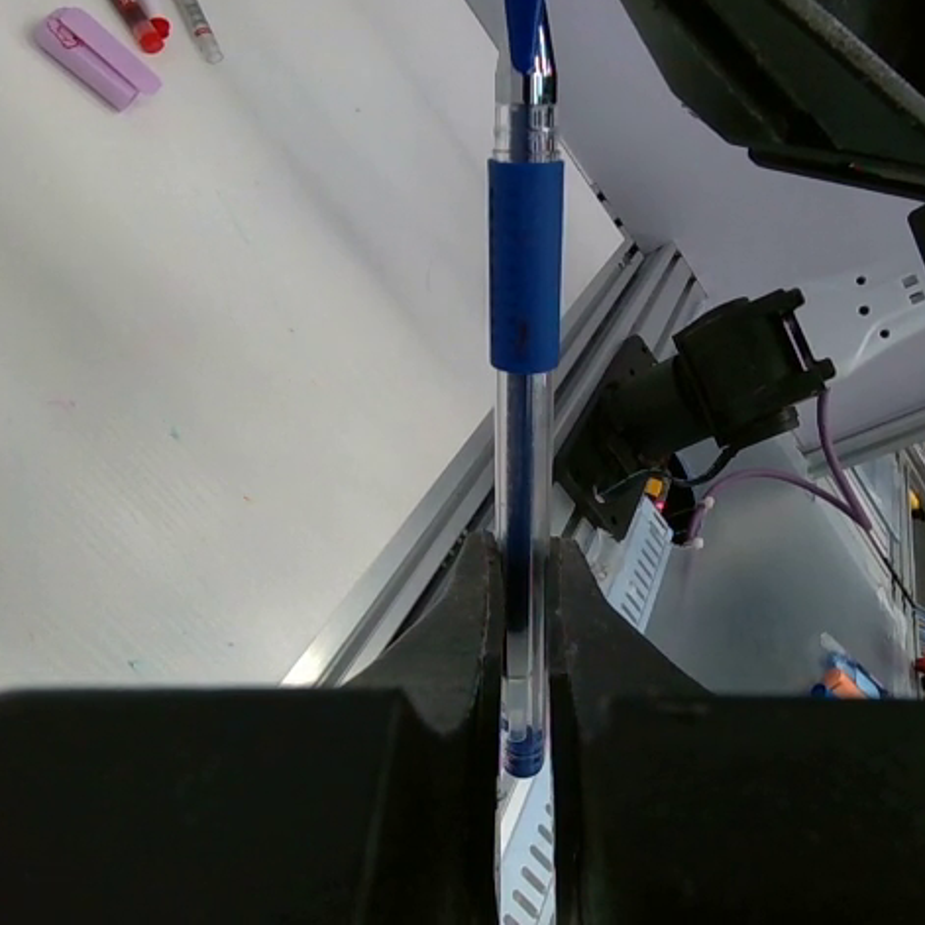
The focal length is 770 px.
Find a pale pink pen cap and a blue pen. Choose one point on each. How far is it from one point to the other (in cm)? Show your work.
Pale pink pen cap: pixel (73, 36), depth ≈ 31.2 cm
Blue pen: pixel (527, 169), depth ≈ 10.0 cm
Difference in the image plane ≈ 23.6 cm
Depth difference = 31.2 - 10.0 = 21.2 cm
Total distance = sqrt(difference in the image plane^2 + depth difference^2) = sqrt(23.6^2 + 21.2^2) = 31.7 cm
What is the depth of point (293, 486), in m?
0.333
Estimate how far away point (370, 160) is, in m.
0.459
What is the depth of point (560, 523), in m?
0.469
